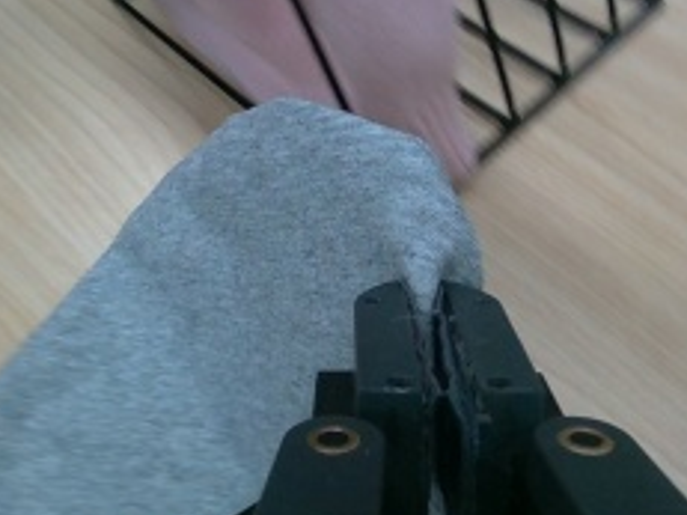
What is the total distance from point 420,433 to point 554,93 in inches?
8.31

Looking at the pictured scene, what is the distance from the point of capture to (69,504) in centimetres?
19.0

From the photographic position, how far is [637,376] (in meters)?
0.20

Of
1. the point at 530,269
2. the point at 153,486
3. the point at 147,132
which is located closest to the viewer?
the point at 153,486

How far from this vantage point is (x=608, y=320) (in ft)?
0.68

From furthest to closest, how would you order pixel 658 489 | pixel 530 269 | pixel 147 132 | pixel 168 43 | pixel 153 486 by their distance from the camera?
pixel 168 43
pixel 147 132
pixel 530 269
pixel 153 486
pixel 658 489

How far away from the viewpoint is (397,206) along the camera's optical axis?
133mm

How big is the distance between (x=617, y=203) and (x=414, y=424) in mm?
180

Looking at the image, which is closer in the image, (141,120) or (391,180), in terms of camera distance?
(391,180)

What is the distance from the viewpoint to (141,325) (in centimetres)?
21.2

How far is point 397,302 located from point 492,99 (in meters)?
0.17

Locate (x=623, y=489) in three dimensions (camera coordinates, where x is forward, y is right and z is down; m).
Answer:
(0.059, 0.027, 0.022)

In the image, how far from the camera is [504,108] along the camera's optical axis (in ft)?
0.83

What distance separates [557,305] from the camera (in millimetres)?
212

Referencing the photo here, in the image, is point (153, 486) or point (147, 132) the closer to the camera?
point (153, 486)

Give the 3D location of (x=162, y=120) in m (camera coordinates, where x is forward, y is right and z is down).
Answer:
(0.272, -0.074, -0.056)

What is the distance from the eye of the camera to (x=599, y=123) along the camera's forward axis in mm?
247

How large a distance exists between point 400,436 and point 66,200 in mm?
217

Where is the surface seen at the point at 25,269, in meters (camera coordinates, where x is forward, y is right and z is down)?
(0.242, -0.117, 0.005)

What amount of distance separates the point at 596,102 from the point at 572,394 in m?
0.12

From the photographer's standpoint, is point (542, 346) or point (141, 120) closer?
point (542, 346)

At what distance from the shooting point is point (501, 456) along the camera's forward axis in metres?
0.07

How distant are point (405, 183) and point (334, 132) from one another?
22 millimetres
